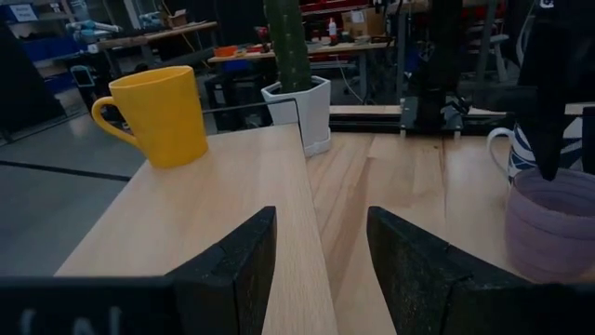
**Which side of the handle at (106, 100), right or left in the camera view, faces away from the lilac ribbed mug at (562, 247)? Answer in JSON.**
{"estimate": "left"}

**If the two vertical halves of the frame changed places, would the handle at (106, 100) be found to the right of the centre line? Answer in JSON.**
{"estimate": "yes"}

